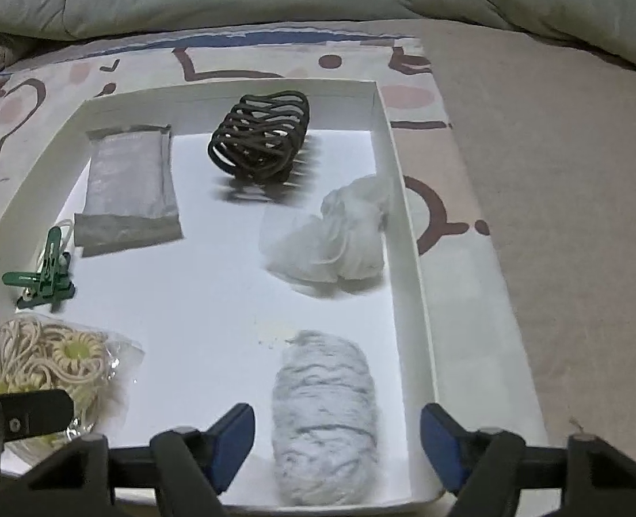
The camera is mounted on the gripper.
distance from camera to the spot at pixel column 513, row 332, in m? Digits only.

0.224

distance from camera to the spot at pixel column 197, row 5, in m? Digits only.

0.547

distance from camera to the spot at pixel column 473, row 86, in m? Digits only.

0.447

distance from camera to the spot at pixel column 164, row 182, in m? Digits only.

0.303

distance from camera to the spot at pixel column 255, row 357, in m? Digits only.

0.225

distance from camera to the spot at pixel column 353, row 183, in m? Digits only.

0.270

